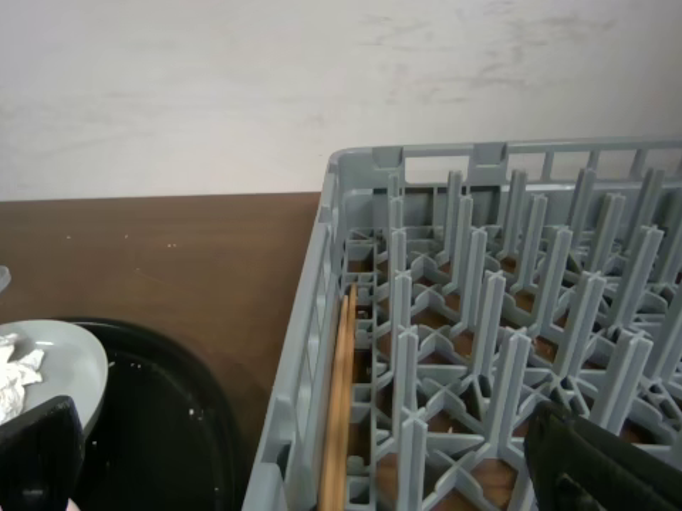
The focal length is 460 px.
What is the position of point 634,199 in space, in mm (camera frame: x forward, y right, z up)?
(436, 261, 50)

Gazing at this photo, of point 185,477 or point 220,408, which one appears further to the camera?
point 220,408

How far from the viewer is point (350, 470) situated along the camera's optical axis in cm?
25.3

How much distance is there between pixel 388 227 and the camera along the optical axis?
1.544 ft

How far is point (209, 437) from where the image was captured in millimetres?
292

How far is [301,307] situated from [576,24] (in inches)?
19.13

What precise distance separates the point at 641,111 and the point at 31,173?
0.816 meters

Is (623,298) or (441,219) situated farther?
(441,219)

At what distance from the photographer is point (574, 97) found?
56.4cm

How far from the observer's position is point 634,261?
0.329 metres

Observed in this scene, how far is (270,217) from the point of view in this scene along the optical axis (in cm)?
57.2

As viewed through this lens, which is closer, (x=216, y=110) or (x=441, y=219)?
(x=441, y=219)

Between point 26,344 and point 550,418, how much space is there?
37.9 cm

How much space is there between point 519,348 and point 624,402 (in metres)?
0.066

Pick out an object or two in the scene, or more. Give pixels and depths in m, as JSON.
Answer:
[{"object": "plate", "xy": [81, 361], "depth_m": 0.328}, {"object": "dishwasher rack", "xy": [527, 312], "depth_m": 0.391}]

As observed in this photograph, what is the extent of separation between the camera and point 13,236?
56.0 cm

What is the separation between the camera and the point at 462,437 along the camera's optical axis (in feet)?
0.870

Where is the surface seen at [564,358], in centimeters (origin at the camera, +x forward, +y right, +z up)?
(30.7, 14.1, -6.6)
